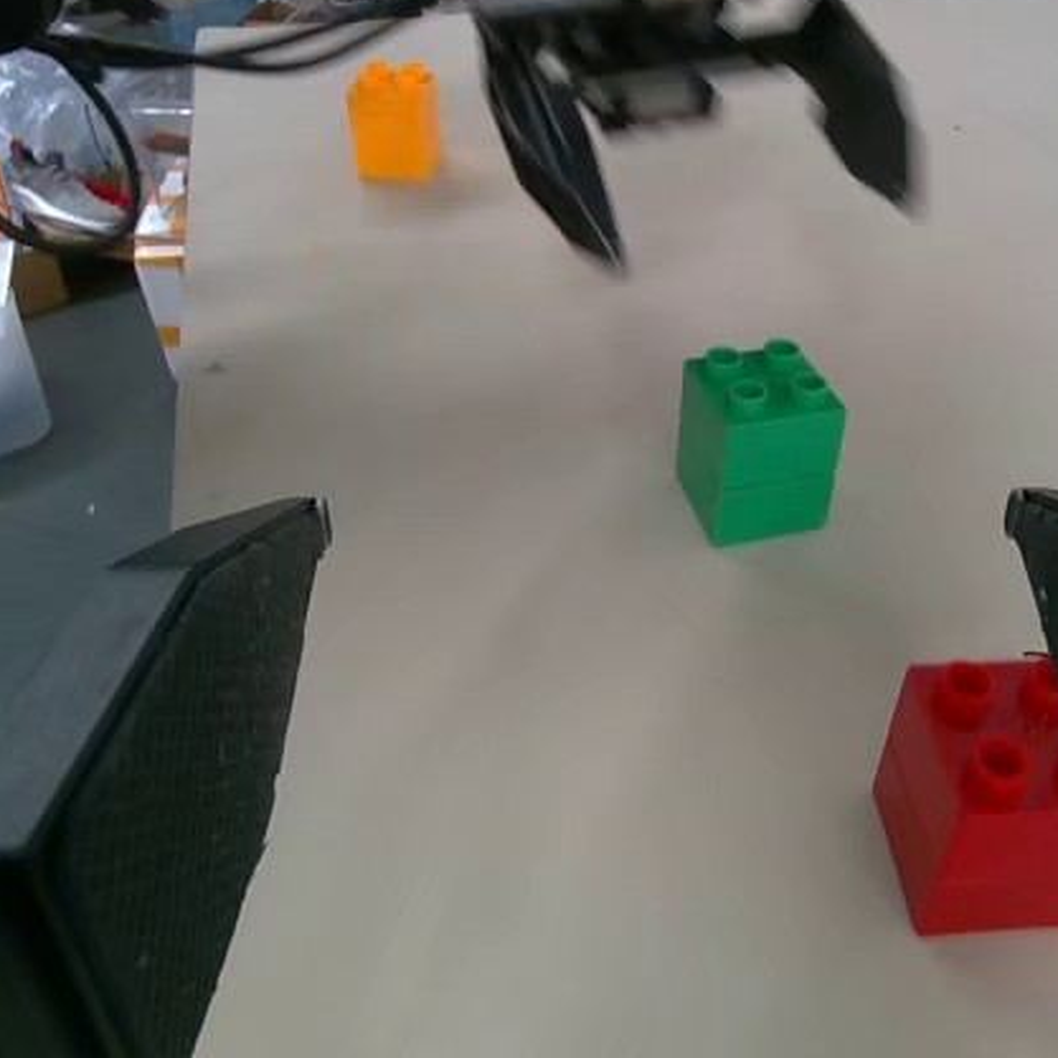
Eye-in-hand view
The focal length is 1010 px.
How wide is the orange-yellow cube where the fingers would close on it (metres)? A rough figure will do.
Around 0.04 metres.
